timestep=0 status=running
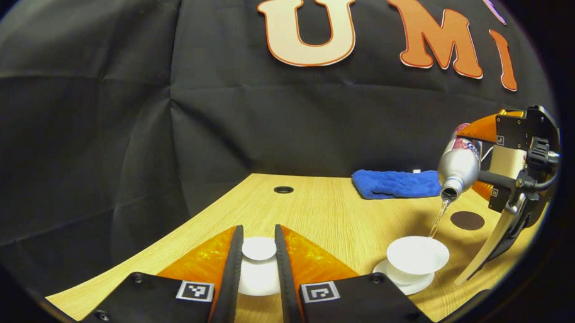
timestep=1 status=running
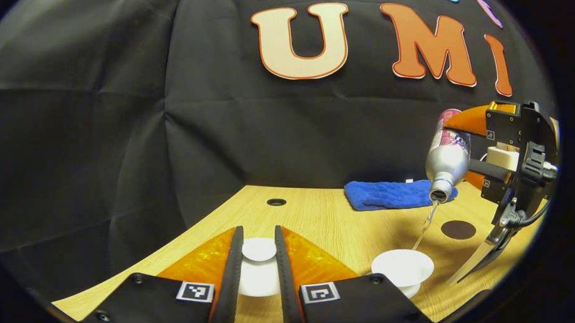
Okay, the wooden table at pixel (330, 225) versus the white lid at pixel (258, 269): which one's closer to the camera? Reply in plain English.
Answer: The closer one is the white lid.
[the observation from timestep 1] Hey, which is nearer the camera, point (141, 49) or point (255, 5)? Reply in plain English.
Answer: Pretty sure it's point (141, 49).
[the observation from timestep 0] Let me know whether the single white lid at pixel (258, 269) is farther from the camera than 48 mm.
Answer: Yes.
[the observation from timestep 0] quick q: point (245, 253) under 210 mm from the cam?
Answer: Yes.
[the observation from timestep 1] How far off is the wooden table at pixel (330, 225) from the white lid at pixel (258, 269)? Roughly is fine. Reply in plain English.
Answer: About 367 mm apart.
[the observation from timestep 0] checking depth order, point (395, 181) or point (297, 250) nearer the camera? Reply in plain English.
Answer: It looks like point (297, 250) is nearer.
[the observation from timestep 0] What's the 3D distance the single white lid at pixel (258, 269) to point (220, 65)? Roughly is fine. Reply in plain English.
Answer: Estimated: 670 mm.
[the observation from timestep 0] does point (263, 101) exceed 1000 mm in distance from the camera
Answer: No.
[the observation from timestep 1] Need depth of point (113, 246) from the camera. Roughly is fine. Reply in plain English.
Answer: The depth is 350 mm.
